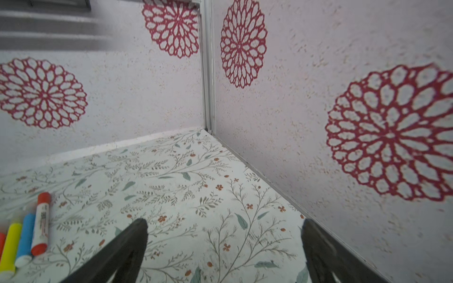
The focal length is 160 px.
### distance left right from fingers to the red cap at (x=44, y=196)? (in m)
Should be 0.361 m to the left.

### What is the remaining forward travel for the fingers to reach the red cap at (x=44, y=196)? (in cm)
Approx. 17.7 cm.

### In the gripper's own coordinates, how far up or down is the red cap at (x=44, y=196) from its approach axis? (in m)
It's 0.155 m down.

